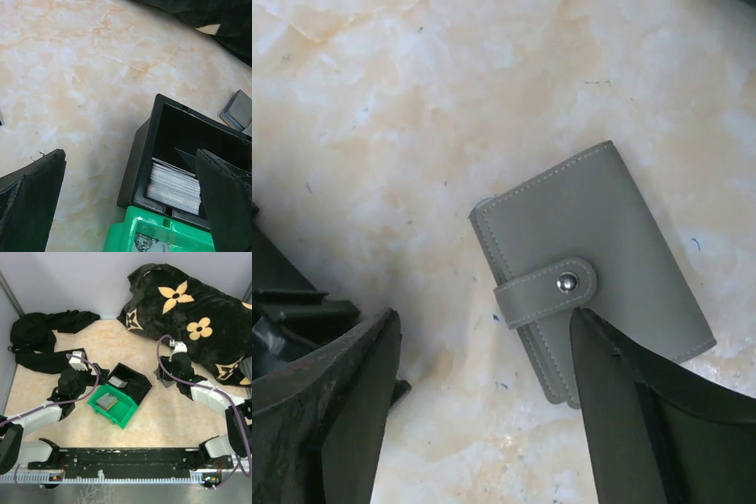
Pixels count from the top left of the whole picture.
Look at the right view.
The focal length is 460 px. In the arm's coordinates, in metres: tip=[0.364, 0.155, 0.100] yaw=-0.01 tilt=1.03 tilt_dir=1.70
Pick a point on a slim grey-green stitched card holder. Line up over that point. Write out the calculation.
Slim grey-green stitched card holder: at (599, 236)
Going straight down, the gripper lands at: (520, 319)
Gap right in the image ≈ 0.037 m
Gap up in the image ≈ 0.036 m
Image right, in the arm's axes = (cos(yaw), sin(yaw)) = (cos(-0.01), sin(-0.01)) = (1.000, -0.010)
Image up, in the arm's axes = (-sin(yaw), cos(yaw)) = (0.010, 1.000)
Move = gap right · image right + gap up · image up = 0.037 · (1.000, -0.010) + 0.036 · (0.010, 1.000) = (0.037, 0.036) m
Target = tip + move = (0.364, 0.155) + (0.037, 0.036) = (0.401, 0.191) m
Length of the move = √(0.037² + 0.036²) = 0.052 m
Already lined up (within 0.02 m)? 0.052 ≥ 0.02, so no
